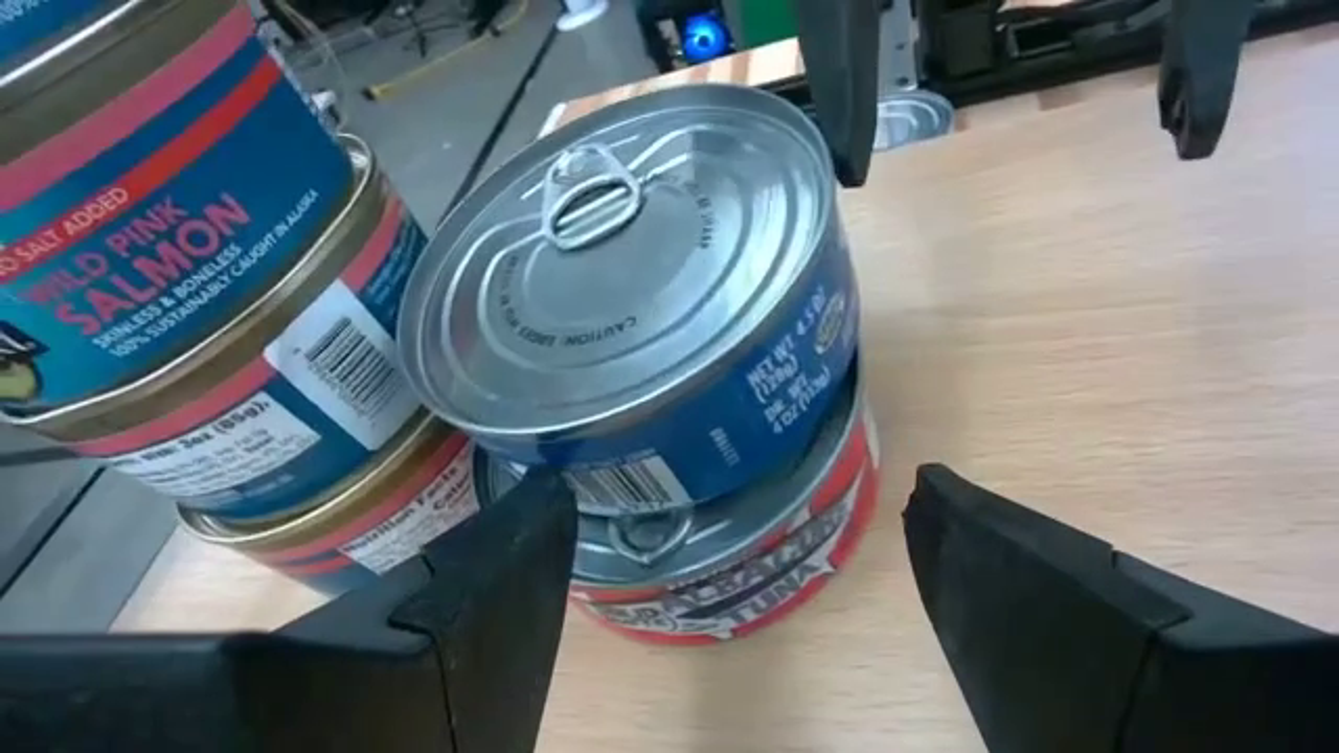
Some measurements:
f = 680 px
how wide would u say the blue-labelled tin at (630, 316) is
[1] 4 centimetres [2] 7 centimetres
[2] 7 centimetres
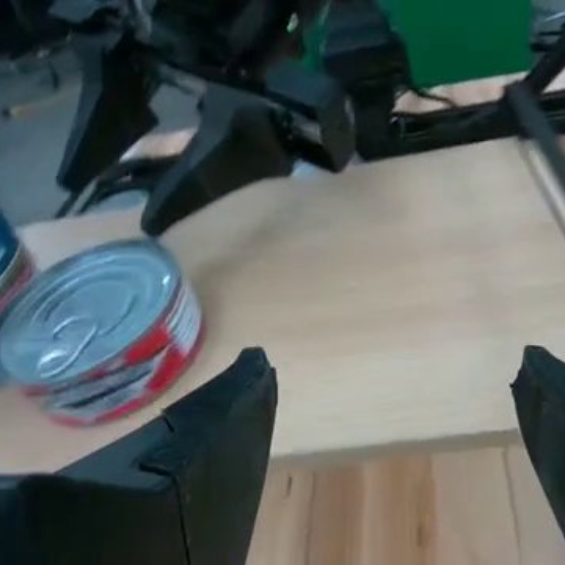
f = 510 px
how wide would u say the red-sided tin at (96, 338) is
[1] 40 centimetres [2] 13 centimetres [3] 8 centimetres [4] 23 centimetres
[3] 8 centimetres
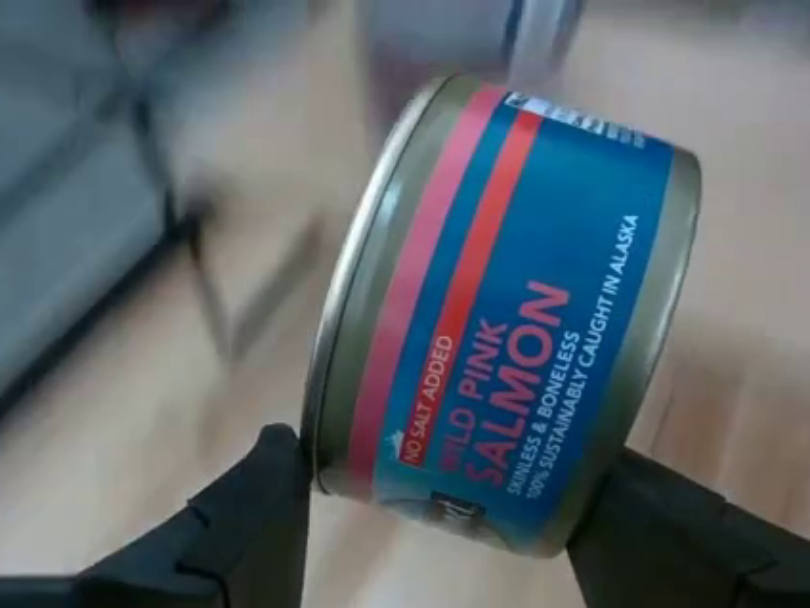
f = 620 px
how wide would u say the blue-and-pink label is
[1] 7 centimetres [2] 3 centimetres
[2] 3 centimetres
